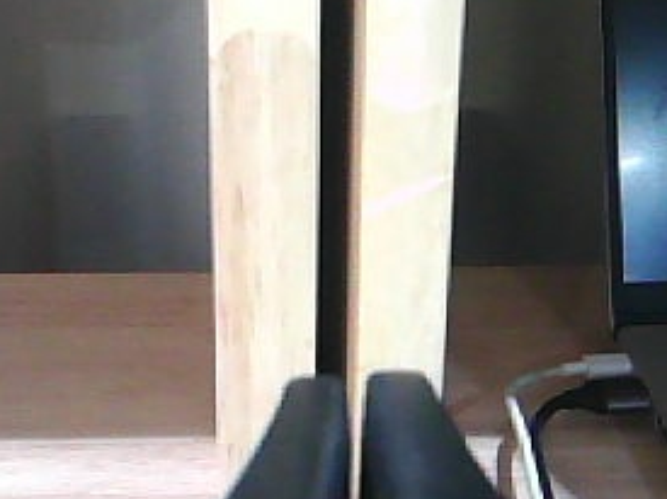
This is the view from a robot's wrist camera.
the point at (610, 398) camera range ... 443 mm
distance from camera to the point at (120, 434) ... 430 mm
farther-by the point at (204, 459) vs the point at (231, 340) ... 203 mm
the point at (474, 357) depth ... 482 mm
